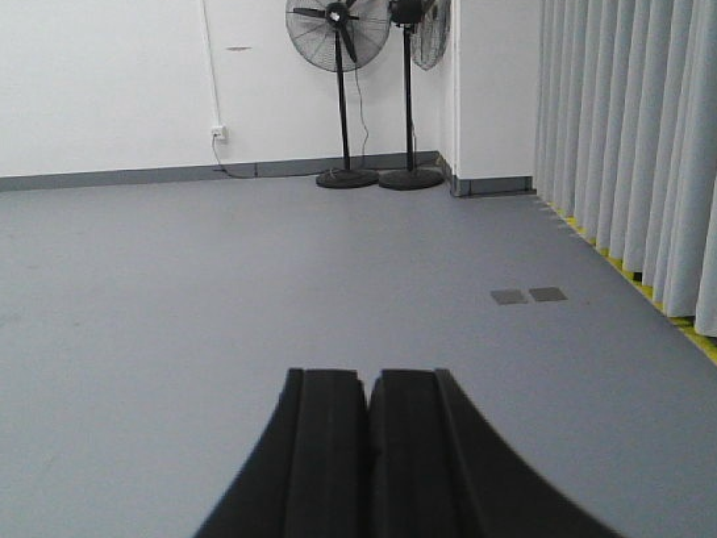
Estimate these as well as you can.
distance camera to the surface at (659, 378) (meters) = 1.806
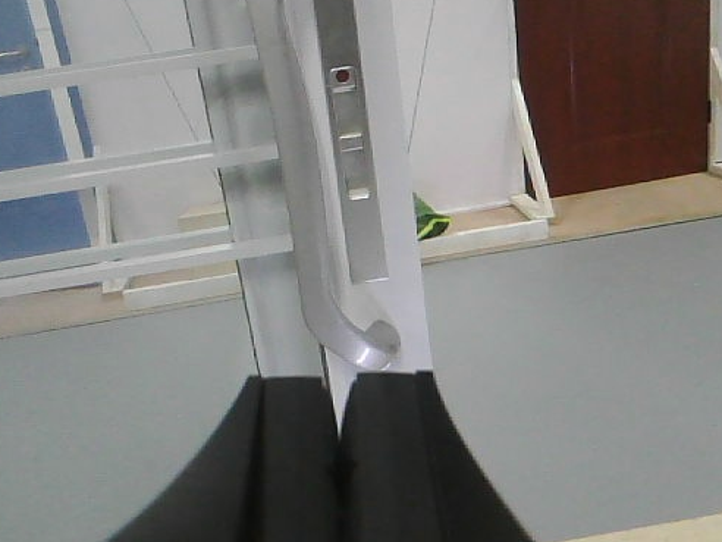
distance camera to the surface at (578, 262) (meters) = 2.609
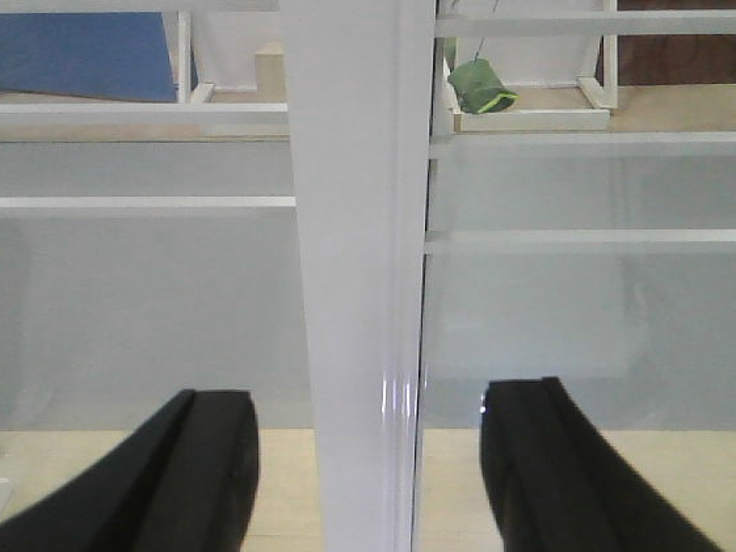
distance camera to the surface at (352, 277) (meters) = 0.404
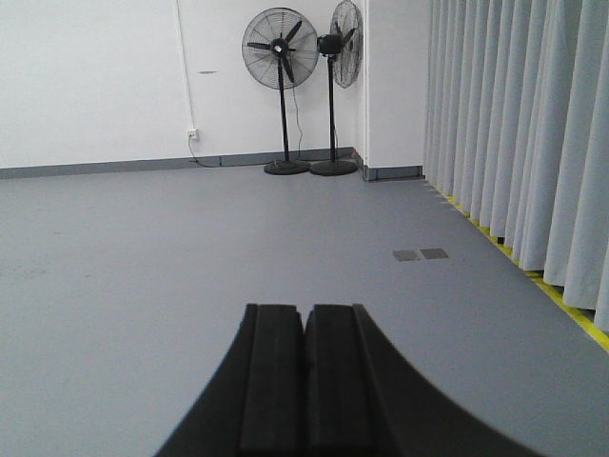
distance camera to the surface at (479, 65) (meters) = 2.403
